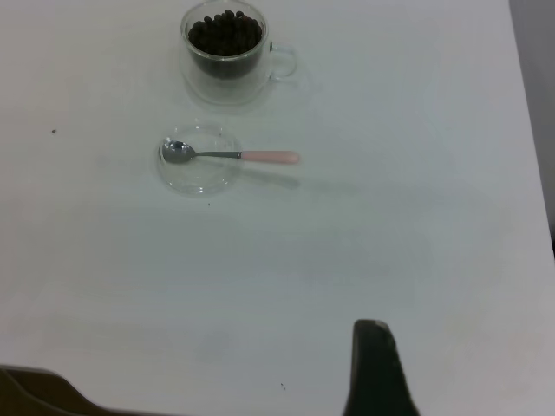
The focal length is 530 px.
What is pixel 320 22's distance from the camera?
0.642m

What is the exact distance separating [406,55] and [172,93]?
0.276m

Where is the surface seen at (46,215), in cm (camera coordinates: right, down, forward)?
(-21.5, 0.3, 50.5)

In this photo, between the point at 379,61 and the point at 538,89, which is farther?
the point at 538,89

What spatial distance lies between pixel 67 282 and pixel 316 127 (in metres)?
0.293

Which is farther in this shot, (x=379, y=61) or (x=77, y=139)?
(x=379, y=61)

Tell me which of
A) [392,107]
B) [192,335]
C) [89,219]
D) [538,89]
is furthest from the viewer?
[538,89]

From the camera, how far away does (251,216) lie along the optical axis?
515 mm

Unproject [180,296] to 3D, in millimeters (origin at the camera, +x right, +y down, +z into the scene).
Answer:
(-83, 76, 474)

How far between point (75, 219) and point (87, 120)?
0.116 metres

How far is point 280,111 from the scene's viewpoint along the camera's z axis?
1.890 ft

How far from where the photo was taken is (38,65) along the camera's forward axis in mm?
588

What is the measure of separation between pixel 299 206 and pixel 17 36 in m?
0.381

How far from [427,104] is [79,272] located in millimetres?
404

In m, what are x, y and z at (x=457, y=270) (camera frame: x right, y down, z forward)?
(0.173, 0.055, 0.498)

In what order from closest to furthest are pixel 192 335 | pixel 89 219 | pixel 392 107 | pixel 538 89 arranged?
1. pixel 192 335
2. pixel 89 219
3. pixel 392 107
4. pixel 538 89

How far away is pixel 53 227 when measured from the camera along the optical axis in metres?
0.500

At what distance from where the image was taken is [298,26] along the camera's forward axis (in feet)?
2.091

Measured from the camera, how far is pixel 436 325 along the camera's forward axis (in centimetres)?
47.3

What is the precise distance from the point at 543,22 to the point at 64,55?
2.115ft

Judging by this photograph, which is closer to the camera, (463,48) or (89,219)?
(89,219)

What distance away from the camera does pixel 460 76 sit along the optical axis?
0.611m

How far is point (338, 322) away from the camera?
0.470 m
